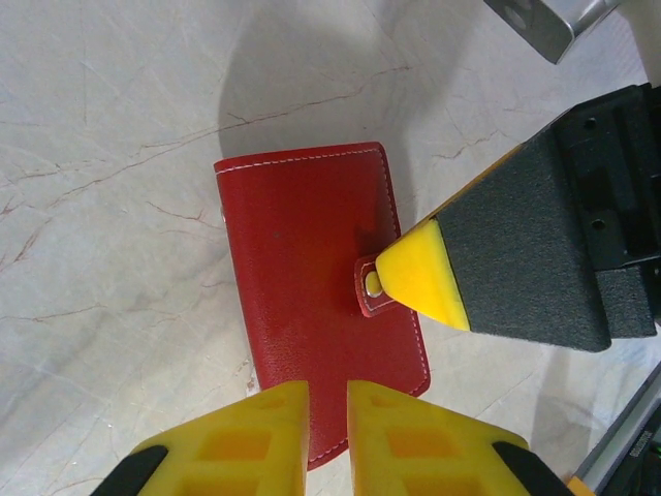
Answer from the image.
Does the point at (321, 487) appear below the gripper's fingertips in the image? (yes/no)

Yes.

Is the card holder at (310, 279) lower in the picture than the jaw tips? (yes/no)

No.

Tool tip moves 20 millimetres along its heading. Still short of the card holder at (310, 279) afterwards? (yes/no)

yes

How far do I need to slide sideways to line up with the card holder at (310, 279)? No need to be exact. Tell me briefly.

Just about 6 millimetres left.

